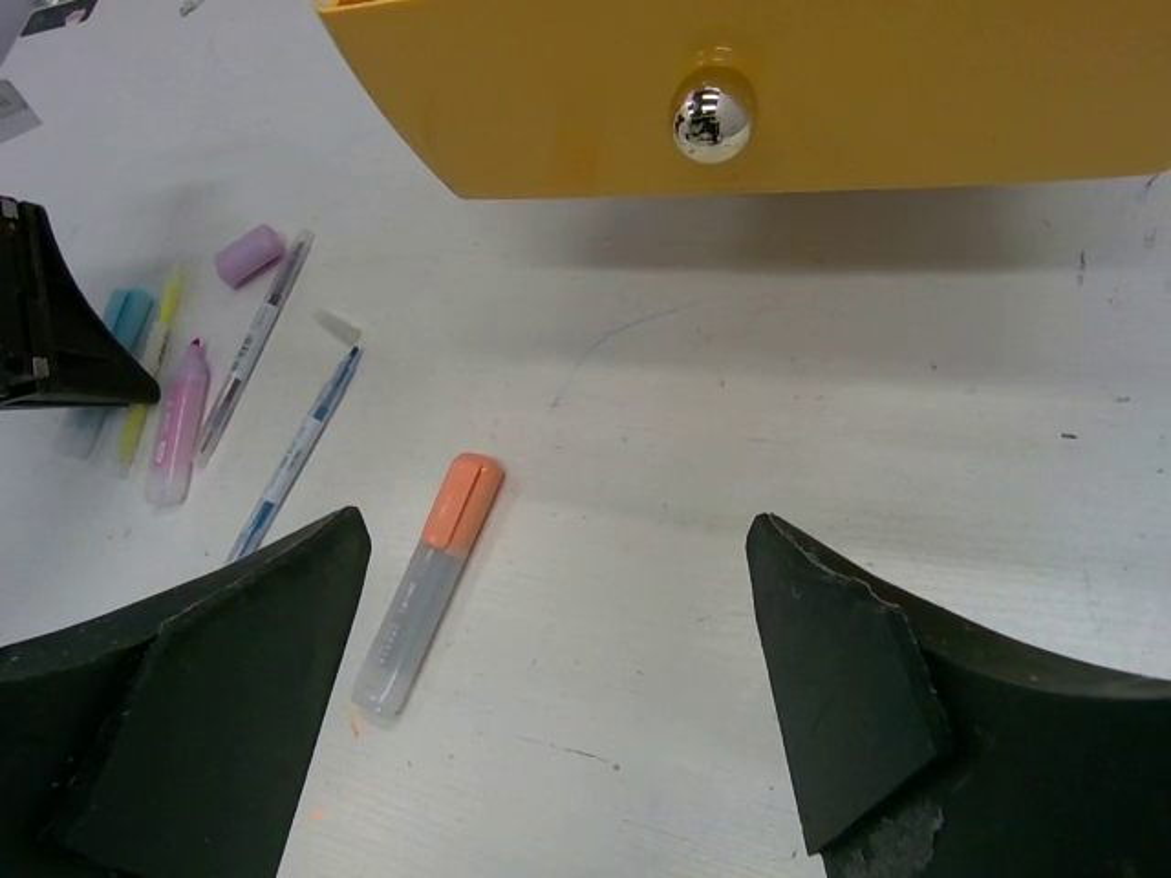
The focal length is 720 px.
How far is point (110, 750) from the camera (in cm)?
7.0
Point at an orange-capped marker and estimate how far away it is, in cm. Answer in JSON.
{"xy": [472, 480], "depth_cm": 31.5}
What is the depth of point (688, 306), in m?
0.325
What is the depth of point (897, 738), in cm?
8.1
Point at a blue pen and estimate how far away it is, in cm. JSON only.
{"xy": [332, 394], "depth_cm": 38.3}
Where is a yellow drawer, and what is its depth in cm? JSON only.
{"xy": [526, 99], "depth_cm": 20.6}
